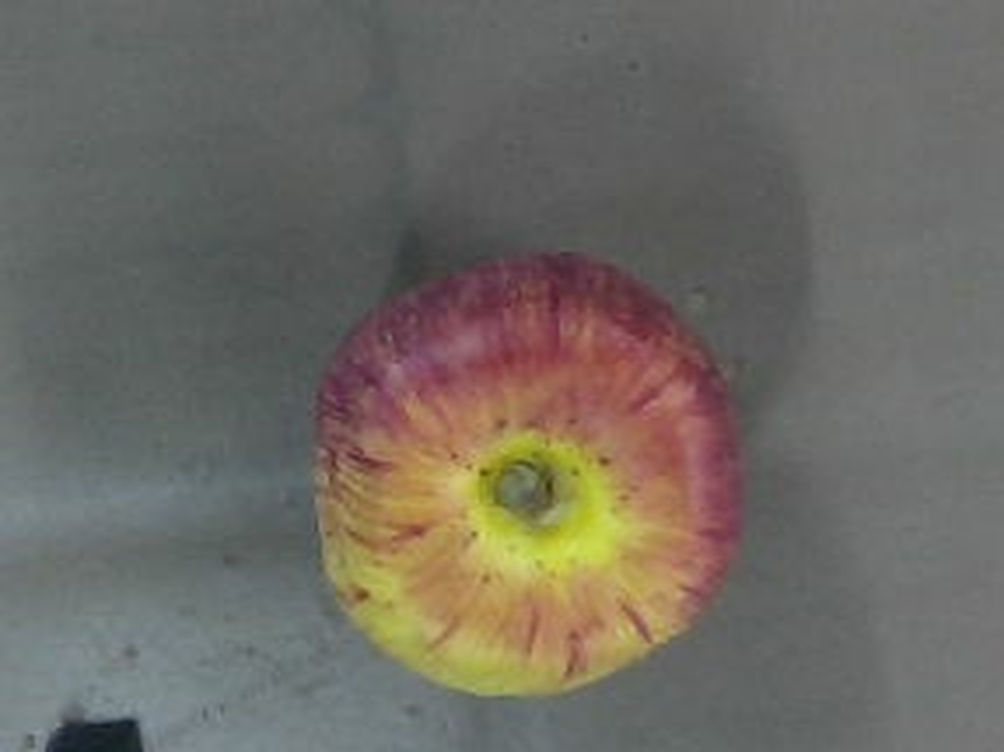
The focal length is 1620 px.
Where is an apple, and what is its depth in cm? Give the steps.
Location: (522, 414)
Edges: (508, 261), (547, 690)
Size in pixels = √((547 - 508)² + (690 - 261)²) = 431 px
Physical size ≈ 6.3 cm
Distance from the camera = focal length × physical size / size in pixels = 1620 × 6.3 / 431 = 23.7 cm
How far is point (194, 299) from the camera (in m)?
0.296
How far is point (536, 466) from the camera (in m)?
0.242
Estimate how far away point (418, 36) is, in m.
0.293
